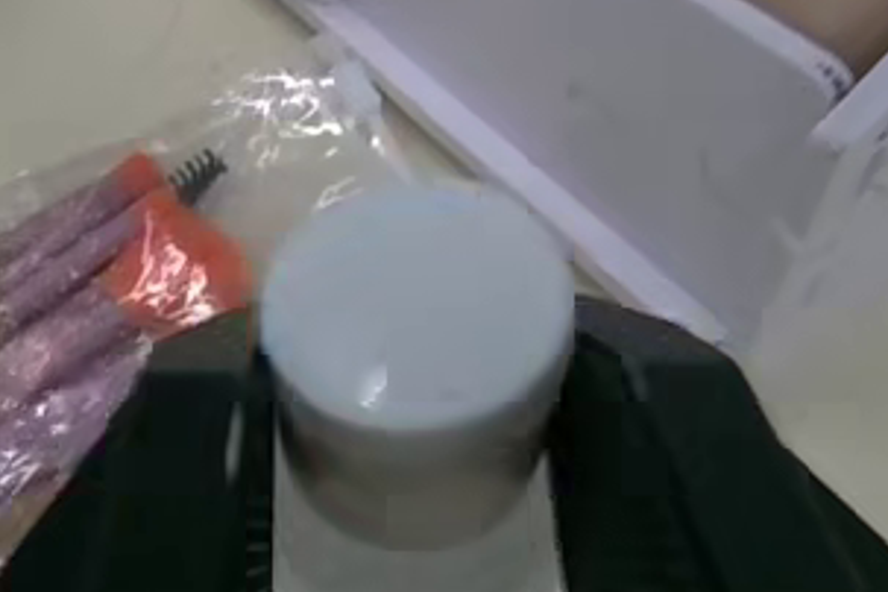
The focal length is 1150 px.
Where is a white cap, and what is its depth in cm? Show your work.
Pixel: (420, 303)
Edges: (262, 315), (572, 315)
Apparent size = 572 - 262 = 310 px
Real size: about 2.2 cm
Depth = focal length * real size / apparent size = 1150 * 2.2 / 310 = 8.2 cm
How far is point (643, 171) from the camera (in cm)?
18.0
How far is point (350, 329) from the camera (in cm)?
8.3
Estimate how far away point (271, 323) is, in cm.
8.5
